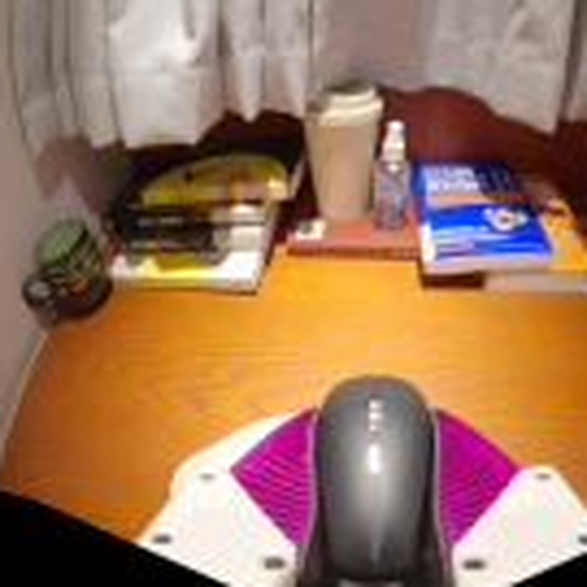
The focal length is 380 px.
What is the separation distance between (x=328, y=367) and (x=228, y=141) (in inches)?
14.68

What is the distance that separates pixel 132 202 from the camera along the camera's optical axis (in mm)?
488

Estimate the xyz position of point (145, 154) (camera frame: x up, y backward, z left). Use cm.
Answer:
(22.8, -58.8, 26.4)

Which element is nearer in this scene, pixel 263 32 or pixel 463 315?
pixel 263 32

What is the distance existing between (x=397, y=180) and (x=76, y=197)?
45.2 cm

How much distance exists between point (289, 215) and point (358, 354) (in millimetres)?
241

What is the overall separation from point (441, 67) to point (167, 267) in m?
0.42

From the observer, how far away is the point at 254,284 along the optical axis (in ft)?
1.42

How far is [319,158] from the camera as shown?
0.41m

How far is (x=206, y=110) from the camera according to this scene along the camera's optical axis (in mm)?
303

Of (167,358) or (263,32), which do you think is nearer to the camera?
(263,32)

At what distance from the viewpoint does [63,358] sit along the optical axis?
0.41 metres

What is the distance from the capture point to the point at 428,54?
1.209 ft

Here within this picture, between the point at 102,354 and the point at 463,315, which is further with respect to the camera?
the point at 102,354

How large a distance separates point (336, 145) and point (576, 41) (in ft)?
1.00

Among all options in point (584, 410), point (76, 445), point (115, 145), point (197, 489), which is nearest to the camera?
point (197, 489)

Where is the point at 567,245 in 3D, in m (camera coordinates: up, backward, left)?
(0.054, -0.373, -0.329)

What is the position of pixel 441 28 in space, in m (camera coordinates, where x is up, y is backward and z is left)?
(0.318, -0.349, -0.162)

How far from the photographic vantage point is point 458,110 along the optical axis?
1.463 ft

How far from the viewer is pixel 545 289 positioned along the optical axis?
374 mm

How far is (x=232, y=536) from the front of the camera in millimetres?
77

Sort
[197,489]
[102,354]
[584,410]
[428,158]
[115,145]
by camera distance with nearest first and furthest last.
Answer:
[197,489]
[584,410]
[102,354]
[428,158]
[115,145]

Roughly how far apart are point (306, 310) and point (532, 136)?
411 mm
